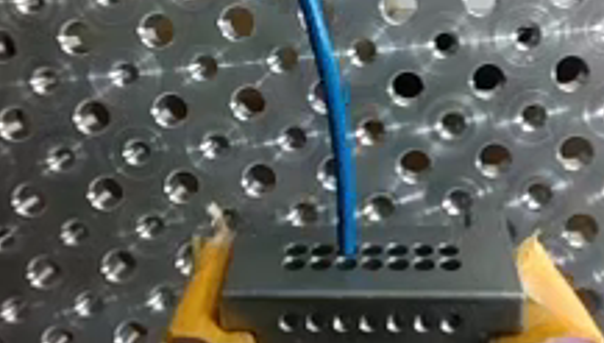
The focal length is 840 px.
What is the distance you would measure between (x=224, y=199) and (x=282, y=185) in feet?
0.051

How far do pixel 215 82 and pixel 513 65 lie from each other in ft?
0.242

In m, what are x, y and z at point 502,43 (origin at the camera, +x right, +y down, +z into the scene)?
(0.049, -0.031, 0.199)

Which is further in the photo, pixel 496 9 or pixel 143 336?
pixel 143 336

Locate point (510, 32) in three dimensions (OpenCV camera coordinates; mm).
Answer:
(50, -34, 199)

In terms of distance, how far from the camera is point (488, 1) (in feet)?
0.651

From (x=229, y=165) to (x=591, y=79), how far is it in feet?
0.304

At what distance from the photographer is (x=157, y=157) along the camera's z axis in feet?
0.711

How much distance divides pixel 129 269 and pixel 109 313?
0.043ft

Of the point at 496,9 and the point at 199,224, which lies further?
the point at 199,224

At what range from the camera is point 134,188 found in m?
0.220

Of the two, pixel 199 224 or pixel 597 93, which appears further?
pixel 199 224

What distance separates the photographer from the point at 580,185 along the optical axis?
20.6 cm

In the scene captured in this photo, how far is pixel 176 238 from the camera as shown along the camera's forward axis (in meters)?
0.222

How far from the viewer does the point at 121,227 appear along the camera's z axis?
0.223 meters

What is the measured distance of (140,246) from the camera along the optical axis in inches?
8.80

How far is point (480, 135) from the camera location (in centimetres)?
20.6

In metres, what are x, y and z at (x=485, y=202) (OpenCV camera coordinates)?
(0.047, 0.008, 0.210)

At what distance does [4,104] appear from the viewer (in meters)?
0.218

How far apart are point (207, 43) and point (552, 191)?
0.094 metres

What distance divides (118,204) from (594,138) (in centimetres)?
12.2
